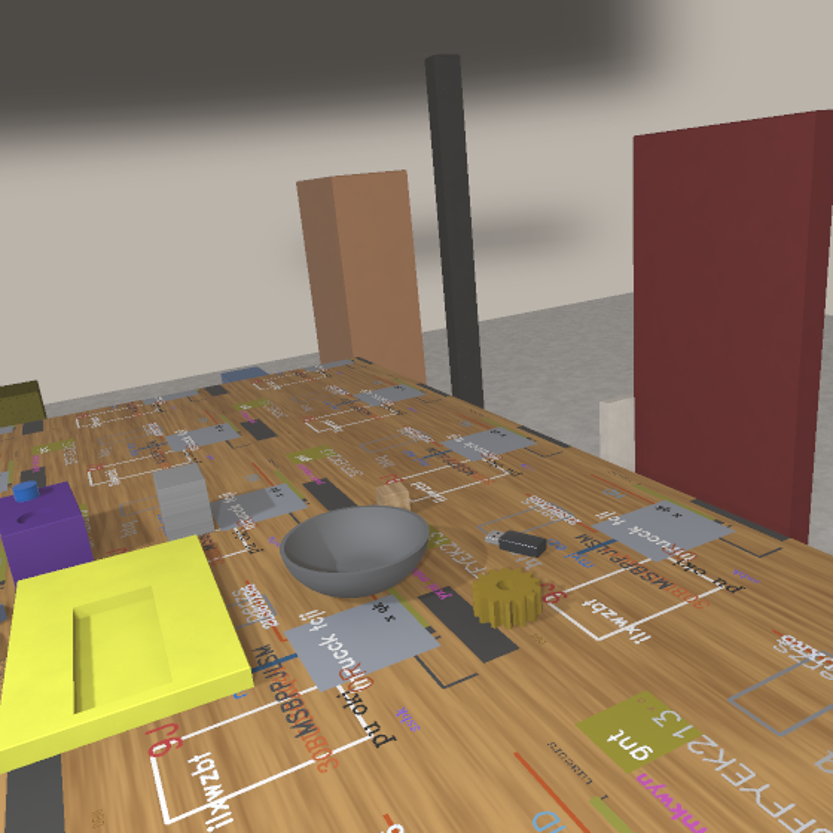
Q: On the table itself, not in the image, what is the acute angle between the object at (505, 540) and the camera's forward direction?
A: 52 degrees
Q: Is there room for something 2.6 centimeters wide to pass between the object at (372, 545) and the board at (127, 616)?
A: yes
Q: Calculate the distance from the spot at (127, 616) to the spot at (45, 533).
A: 10.8 centimeters
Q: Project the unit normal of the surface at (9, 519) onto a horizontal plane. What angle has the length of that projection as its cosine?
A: 89 degrees
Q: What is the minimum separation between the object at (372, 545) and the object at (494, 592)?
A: 3.8 centimeters
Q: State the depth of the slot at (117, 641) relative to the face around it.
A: 0.9 centimeters
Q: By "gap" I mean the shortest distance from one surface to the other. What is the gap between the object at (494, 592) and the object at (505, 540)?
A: 4.3 centimeters
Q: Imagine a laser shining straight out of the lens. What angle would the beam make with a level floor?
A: 17 degrees
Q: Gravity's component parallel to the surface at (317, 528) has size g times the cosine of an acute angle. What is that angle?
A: 20 degrees
